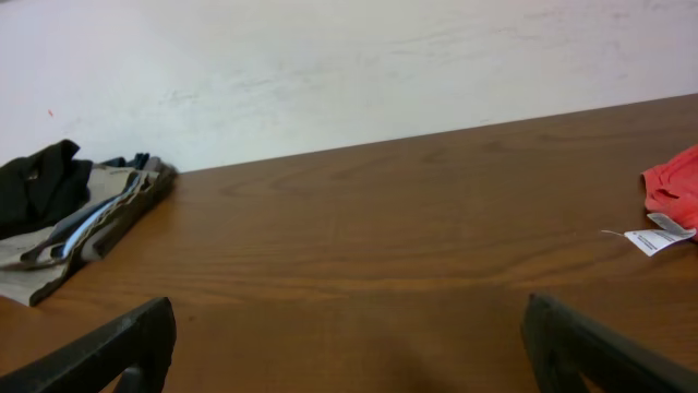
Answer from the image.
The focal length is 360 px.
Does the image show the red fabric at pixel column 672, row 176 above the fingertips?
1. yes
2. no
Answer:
1. yes
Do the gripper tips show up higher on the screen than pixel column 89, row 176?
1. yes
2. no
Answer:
2. no
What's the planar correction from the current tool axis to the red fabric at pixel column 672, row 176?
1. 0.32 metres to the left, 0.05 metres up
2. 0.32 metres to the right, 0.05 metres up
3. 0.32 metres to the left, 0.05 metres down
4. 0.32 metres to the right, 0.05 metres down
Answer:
4. 0.32 metres to the right, 0.05 metres down
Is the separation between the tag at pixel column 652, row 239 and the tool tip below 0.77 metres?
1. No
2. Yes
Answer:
2. Yes
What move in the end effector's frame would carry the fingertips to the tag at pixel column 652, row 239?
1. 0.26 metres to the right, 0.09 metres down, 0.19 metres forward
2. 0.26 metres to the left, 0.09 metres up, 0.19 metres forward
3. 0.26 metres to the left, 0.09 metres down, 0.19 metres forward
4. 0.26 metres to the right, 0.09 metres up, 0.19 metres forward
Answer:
1. 0.26 metres to the right, 0.09 metres down, 0.19 metres forward
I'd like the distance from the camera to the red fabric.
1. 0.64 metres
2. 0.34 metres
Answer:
2. 0.34 metres
